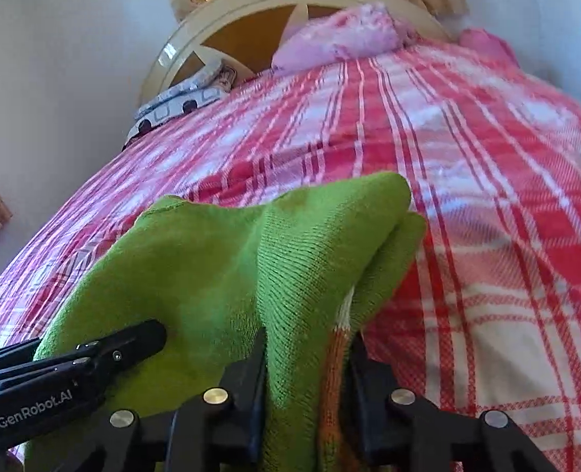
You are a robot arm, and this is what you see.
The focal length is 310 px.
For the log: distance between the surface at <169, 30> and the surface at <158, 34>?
Roughly 0.07m
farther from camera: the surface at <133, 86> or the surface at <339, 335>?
The surface at <133, 86>
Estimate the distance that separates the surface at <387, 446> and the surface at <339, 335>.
Roughly 0.04m
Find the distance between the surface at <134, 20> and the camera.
Roughly 1.38m
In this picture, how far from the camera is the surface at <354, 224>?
Roughly 0.12m
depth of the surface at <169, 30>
Roughly 1.41m
